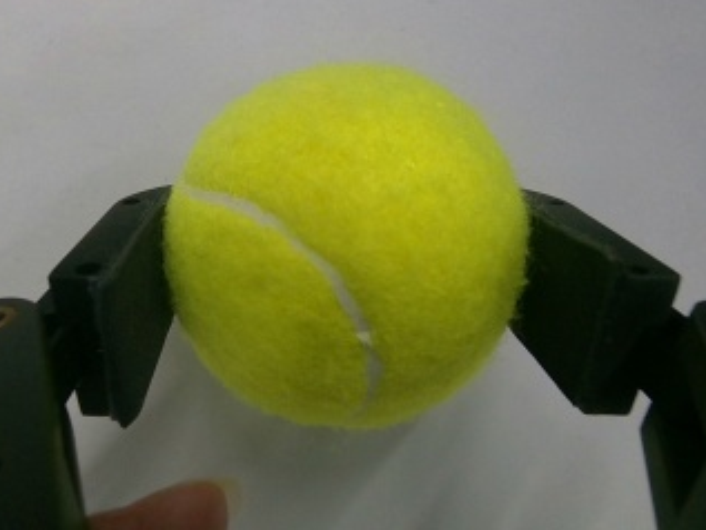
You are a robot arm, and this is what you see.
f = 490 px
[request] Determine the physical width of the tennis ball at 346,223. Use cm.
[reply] About 6.6 centimeters across.
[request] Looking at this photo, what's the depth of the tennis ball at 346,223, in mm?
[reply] Around 74 millimeters.
